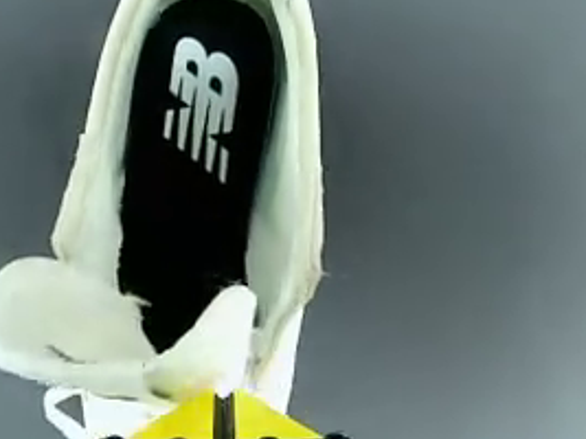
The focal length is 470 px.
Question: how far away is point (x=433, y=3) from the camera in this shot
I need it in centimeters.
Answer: Approx. 24.1 cm

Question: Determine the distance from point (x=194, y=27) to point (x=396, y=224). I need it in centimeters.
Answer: Approx. 14.5 cm

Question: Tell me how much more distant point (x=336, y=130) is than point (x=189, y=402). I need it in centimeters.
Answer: Approx. 13.9 cm

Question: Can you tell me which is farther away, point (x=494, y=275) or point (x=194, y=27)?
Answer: Point (x=494, y=275)

